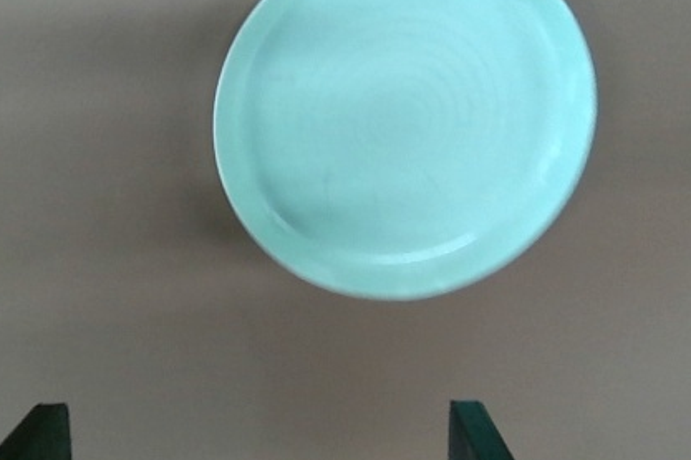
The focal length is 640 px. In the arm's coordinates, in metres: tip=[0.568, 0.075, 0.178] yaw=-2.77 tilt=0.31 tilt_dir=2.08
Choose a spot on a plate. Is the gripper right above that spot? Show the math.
Plate: at (406, 100)
Where the gripper would land: (262, 161)
Error right in the picture ≈ 0.073 m
Error up in the picture ≈ 0.030 m
Picture right, in the arm's axes = (cos(yaw), sin(yaw)) = (cos(-2.77), sin(-2.77)) = (-0.932, -0.363)
Picture up, in the arm's axes = (-sin(yaw), cos(yaw)) = (0.363, -0.932)
Move = error right · picture right + error up · picture up = 0.073 · (-0.932, -0.363) + 0.030 · (0.363, -0.932) = (-0.057, -0.054) m
Goal = tip + move = (0.568, 0.075) + (-0.057, -0.054) = (0.511, 0.021) m
Length of the move = √((-0.057)² + (-0.054)²) = 0.079 m
Lined up (within 0.02 m)? 0.079 ≥ 0.02, so no
